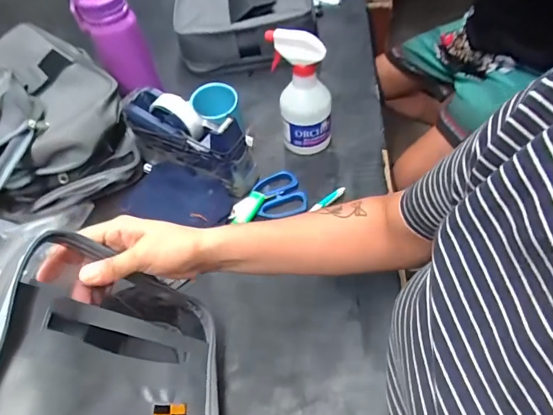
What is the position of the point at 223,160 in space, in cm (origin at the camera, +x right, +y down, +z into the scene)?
(-7.3, -6.6, 54.2)

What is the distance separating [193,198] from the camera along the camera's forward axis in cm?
56.9

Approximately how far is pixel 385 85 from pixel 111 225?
3.088 feet

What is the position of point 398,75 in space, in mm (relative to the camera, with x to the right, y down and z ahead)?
(341, -370, 1092)

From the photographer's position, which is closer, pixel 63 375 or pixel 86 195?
pixel 63 375

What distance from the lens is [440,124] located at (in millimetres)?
939

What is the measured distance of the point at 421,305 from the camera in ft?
0.889

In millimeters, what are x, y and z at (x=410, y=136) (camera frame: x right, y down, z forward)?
(454, -240, 1319)

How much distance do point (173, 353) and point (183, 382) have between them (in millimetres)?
28

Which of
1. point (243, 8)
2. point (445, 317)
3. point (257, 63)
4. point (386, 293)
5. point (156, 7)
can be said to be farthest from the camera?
point (156, 7)

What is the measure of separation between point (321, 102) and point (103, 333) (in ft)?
1.356

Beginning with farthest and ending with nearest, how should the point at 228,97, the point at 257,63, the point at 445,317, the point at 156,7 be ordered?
the point at 156,7 > the point at 257,63 > the point at 228,97 > the point at 445,317

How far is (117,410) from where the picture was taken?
31.6cm

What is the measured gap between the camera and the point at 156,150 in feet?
1.969

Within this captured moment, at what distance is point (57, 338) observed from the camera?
294 mm

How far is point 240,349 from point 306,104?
0.344 meters

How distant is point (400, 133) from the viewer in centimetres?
130.1

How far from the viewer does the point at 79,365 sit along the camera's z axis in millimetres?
302

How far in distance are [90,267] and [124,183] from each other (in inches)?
11.71

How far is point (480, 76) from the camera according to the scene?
91.1 cm

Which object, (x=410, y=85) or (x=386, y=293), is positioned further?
(x=410, y=85)

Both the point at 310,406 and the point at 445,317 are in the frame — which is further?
the point at 310,406

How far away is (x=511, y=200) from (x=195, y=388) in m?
0.315
